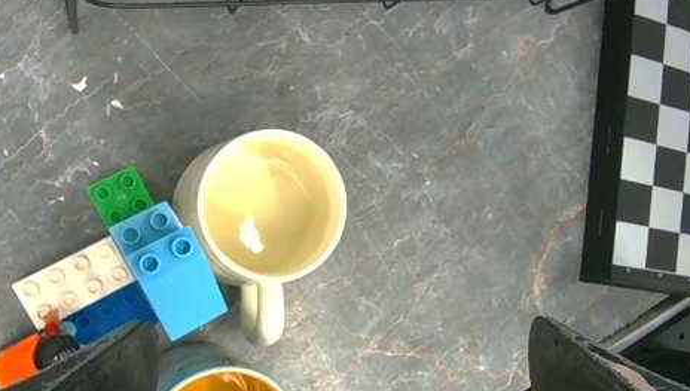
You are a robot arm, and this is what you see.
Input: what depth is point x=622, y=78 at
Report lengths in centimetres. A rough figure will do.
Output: approx. 55cm
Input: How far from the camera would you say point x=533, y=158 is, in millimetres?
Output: approx. 549mm
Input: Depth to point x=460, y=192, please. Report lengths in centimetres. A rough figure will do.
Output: approx. 52cm
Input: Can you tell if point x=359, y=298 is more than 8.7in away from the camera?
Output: yes
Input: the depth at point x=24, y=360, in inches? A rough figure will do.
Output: approx. 14in
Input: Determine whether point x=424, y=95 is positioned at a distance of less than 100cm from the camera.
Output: yes
